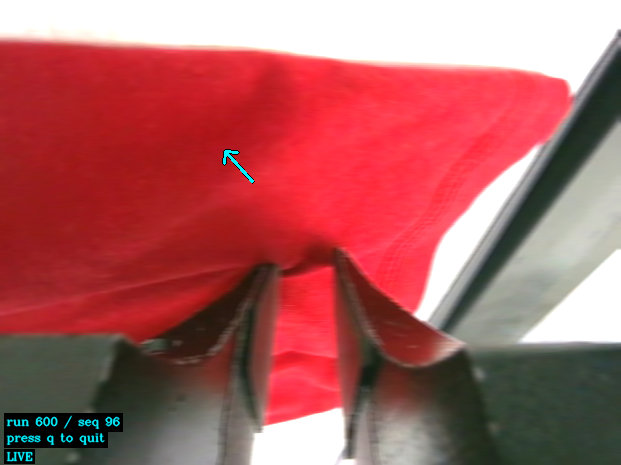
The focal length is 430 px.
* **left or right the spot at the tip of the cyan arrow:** left
